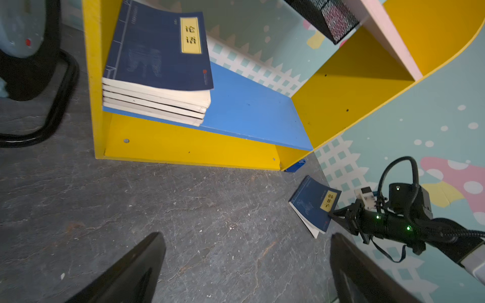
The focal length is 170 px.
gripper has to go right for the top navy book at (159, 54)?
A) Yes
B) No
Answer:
B) No
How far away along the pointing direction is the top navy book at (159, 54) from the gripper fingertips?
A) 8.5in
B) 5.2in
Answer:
A) 8.5in
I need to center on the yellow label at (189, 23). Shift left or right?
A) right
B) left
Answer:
B) left
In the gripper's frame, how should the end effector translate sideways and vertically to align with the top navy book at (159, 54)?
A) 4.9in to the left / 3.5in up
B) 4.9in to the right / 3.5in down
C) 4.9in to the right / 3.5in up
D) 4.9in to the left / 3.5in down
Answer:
A) 4.9in to the left / 3.5in up
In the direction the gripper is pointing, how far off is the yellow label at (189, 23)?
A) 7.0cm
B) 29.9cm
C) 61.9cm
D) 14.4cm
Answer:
B) 29.9cm
